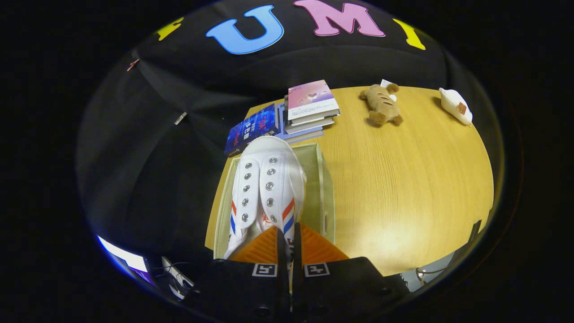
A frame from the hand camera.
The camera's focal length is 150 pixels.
The range from the camera to point [291, 233] is 13 cm.
From the viewpoint, point [214, 76] is farther than point [327, 112] by approximately 18 cm.
The vector from point [239, 113] to point [272, 223] has a length of 94 cm.
The distance from the camera to point [239, 113] is 87 cm.
Between point [410, 203] and point [173, 195], the nearer to the camera turns out to be point [410, 203].
Measured from the camera, point [272, 223] is 13 cm away.
From point [214, 76] to point [173, 195] it is 80 cm.
